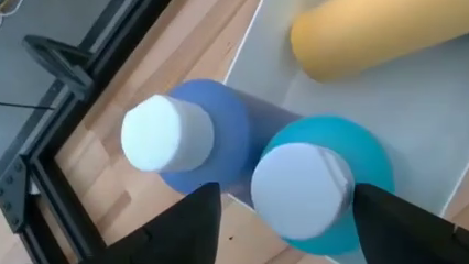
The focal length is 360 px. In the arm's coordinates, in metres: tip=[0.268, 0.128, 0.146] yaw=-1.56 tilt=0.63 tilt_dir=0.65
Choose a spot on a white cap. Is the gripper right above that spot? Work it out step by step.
White cap: at (301, 190)
Going straight down, the gripper lands at: (290, 201)
Error right in the picture ~ 0.007 m
Error up in the picture ~ 0.004 m
Picture right, in the arm's axes = (cos(yaw), sin(yaw)) = (cos(-1.56), sin(-1.56)) = (0.011, -1.000)
Picture up, in the arm's axes = (-sin(yaw), cos(yaw)) = (1.000, 0.011)
Move = error right * picture right + error up * picture up = 0.007 * (0.011, -1.000) + 0.004 * (1.000, 0.011) = (0.004, -0.007) m
Goal = tip + move = (0.268, 0.128) + (0.004, -0.007) = (0.272, 0.121) m
Length of the move = sqrt(0.004**2 + (-0.007)**2) = 0.008 m
Lined up (within 0.02 m)? 0.008 < 0.02, so yes
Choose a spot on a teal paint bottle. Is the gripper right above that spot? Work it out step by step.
Teal paint bottle: at (370, 163)
Going straight down, the gripper lands at: (290, 201)
Error right in the picture ~ 0.023 m
Error up in the picture ~ 0.013 m
Picture right, in the arm's axes = (cos(yaw), sin(yaw)) = (cos(-1.56), sin(-1.56)) = (0.011, -1.000)
Picture up, in the arm's axes = (-sin(yaw), cos(yaw)) = (1.000, 0.011)
Move = error right * picture right + error up * picture up = 0.023 * (0.011, -1.000) + 0.013 * (1.000, 0.011) = (0.013, -0.023) m
Goal = tip + move = (0.268, 0.128) + (0.013, -0.023) = (0.281, 0.105) m
Length of the move = sqrt(0.013**2 + (-0.023)**2) = 0.026 m
Lined up (within 0.02 m)? 0.026 >= 0.02, so no
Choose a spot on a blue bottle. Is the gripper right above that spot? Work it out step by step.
Blue bottle: at (221, 136)
Going straight down, the gripper lands at: (290, 201)
Error right in the picture ~ -0.032 m
Error up in the picture ~ 0.024 m
Picture right, in the arm's axes = (cos(yaw), sin(yaw)) = (cos(-1.56), sin(-1.56)) = (0.011, -1.000)
Picture up, in the arm's axes = (-sin(yaw), cos(yaw)) = (1.000, 0.011)
Move = error right * picture right + error up * picture up = -0.032 * (0.011, -1.000) + 0.024 * (1.000, 0.011) = (0.024, 0.032) m
Goal = tip + move = (0.268, 0.128) + (0.024, 0.032) = (0.292, 0.160) m
Length of the move = sqrt(0.024**2 + 0.032**2) = 0.040 m
Lined up (within 0.02 m)? 0.040 >= 0.02, so no
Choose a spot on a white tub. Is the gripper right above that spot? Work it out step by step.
White tub: at (454, 127)
Going straight down, the gripper lands at: (290, 201)
Error right in the picture ~ 0.060 m
Error up in the picture ~ 0.044 m
Picture right, in the arm's axes = (cos(yaw), sin(yaw)) = (cos(-1.56), sin(-1.56)) = (0.011, -1.000)
Picture up, in the arm's axes = (-sin(yaw), cos(yaw)) = (1.000, 0.011)
Move = error right * picture right + error up * picture up = 0.060 * (0.011, -1.000) + 0.044 * (1.000, 0.011) = (0.045, -0.060) m
Goal = tip + move = (0.268, 0.128) + (0.045, -0.060) = (0.313, 0.068) m
Length of the move = sqrt(0.045**2 + (-0.060)**2) = 0.075 m
Lined up (within 0.02 m)? 0.075 >= 0.02, so no
